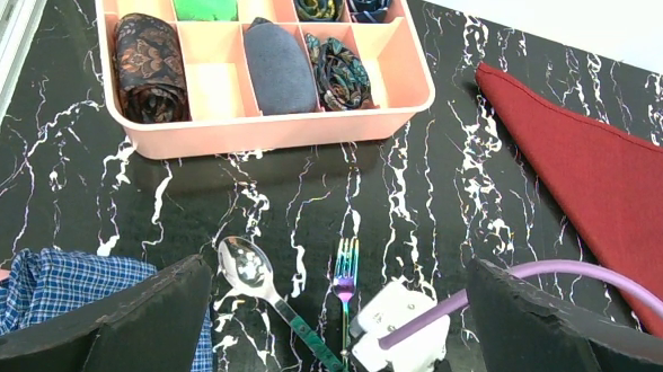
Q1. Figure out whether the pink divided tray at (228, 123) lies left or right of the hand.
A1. left

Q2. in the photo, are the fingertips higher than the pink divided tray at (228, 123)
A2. no

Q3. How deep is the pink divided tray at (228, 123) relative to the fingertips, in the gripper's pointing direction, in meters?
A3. 0.220

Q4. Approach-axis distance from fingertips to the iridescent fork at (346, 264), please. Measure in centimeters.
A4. 17.1

